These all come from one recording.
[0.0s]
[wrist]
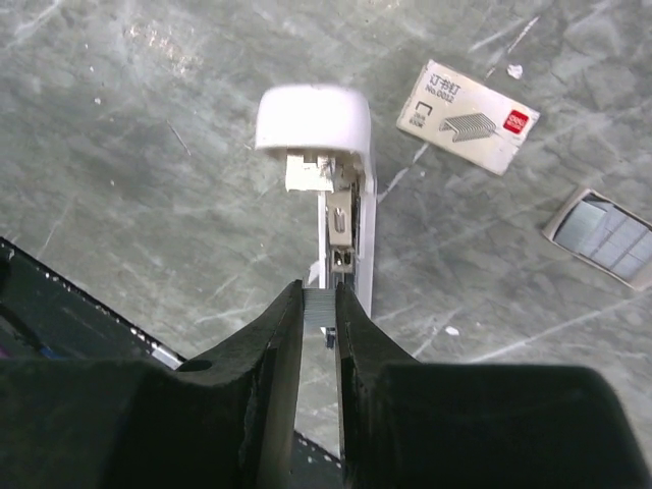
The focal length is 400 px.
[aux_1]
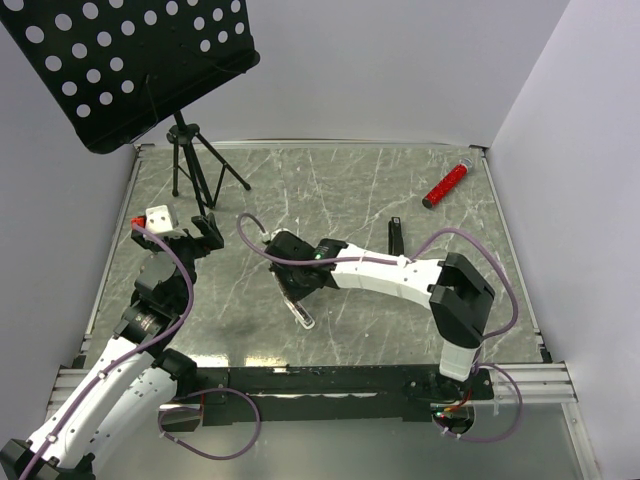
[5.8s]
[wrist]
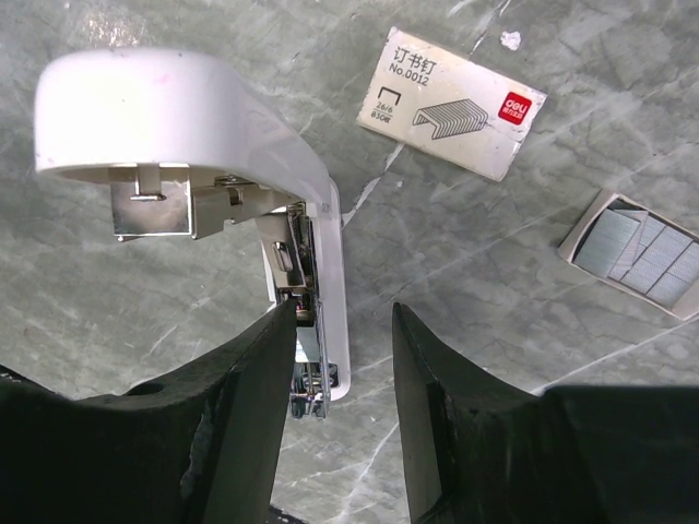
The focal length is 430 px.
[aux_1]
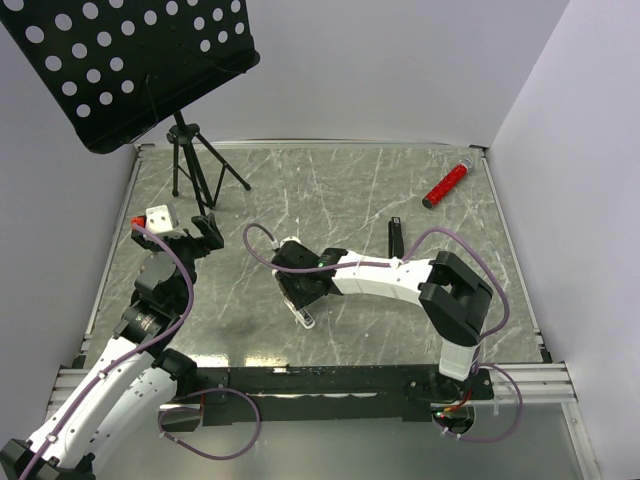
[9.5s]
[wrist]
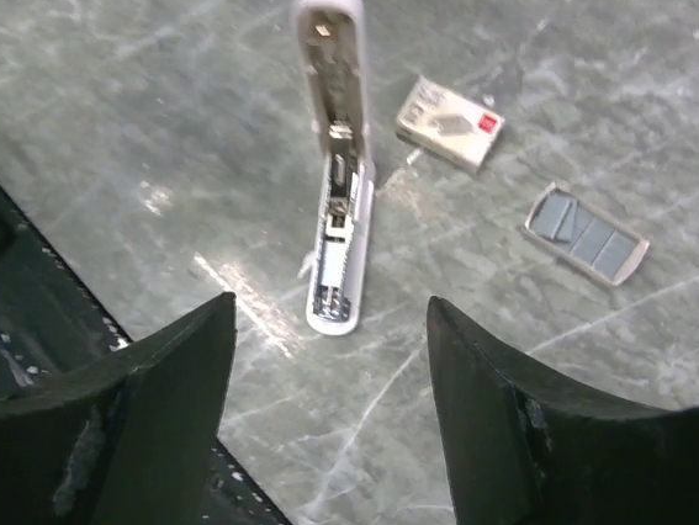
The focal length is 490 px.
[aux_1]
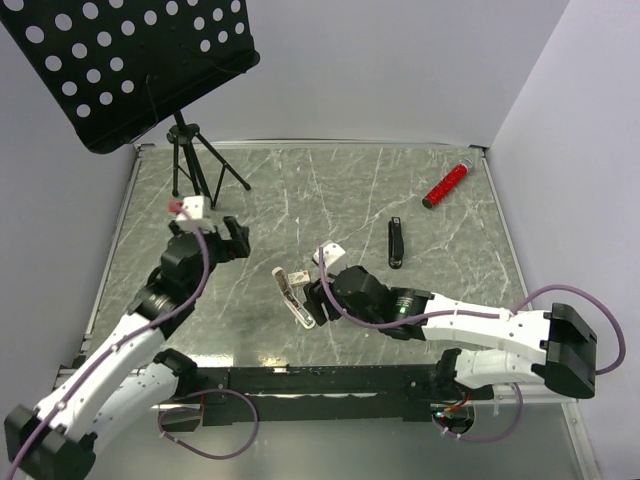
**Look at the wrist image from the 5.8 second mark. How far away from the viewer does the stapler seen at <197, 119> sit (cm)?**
5.5 centimetres

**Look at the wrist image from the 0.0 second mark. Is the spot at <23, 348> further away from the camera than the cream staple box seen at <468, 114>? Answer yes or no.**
Yes

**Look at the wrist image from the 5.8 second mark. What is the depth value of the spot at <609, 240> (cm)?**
15.4 centimetres

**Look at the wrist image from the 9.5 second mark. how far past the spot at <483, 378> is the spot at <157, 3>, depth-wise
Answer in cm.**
23.2 centimetres

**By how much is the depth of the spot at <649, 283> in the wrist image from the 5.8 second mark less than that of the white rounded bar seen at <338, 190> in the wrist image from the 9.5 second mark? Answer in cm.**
8.7 centimetres

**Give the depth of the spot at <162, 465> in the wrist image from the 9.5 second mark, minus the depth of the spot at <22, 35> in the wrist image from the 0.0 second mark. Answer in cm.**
-10.8 centimetres

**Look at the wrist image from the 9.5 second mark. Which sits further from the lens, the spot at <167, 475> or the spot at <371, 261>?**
The spot at <371, 261>

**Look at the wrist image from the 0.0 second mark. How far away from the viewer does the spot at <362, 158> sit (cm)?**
10.8 centimetres

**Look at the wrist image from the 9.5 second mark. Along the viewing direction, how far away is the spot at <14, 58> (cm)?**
33.3 centimetres

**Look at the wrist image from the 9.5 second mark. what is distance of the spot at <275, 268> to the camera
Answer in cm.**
29.2 centimetres

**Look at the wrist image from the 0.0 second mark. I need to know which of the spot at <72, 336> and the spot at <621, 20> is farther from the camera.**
The spot at <72, 336>

